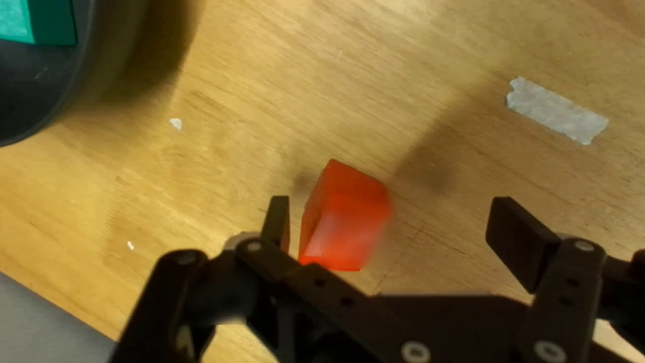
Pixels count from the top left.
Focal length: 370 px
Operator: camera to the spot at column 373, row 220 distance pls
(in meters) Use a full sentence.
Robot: The camera is separated from the spot at column 373, row 220 by 0.162 m.
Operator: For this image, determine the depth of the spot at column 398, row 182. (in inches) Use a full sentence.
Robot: The spot at column 398, row 182 lies at roughly 7.1 in from the camera.
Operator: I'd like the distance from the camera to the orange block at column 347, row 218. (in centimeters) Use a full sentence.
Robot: In camera coordinates, the orange block at column 347, row 218 has a depth of 15.7 cm.
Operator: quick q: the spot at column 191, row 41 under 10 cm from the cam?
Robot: no
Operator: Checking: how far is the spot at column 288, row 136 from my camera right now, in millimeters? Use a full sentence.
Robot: From where the picture was taken, the spot at column 288, row 136 is about 186 mm away.
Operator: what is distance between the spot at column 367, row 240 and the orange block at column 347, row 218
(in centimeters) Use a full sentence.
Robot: The actual distance between the spot at column 367, row 240 and the orange block at column 347, row 218 is close to 1.7 cm.
